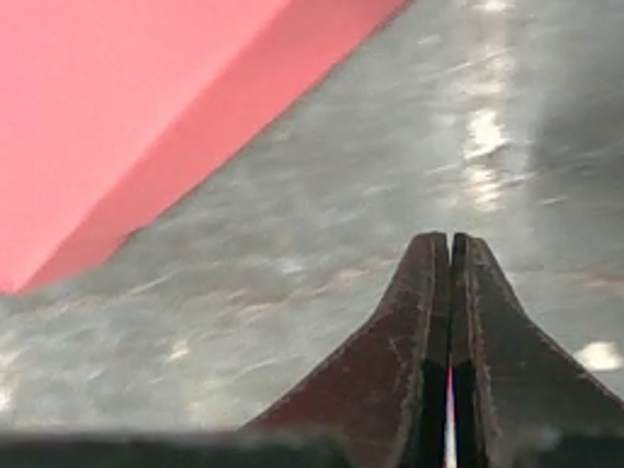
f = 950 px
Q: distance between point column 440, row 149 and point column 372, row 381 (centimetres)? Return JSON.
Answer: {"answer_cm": 9.0}
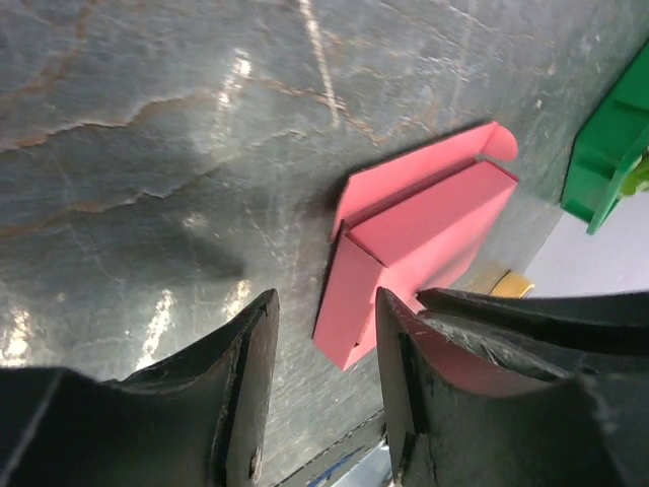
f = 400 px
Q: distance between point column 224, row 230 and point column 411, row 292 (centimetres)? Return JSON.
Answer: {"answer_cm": 11.3}
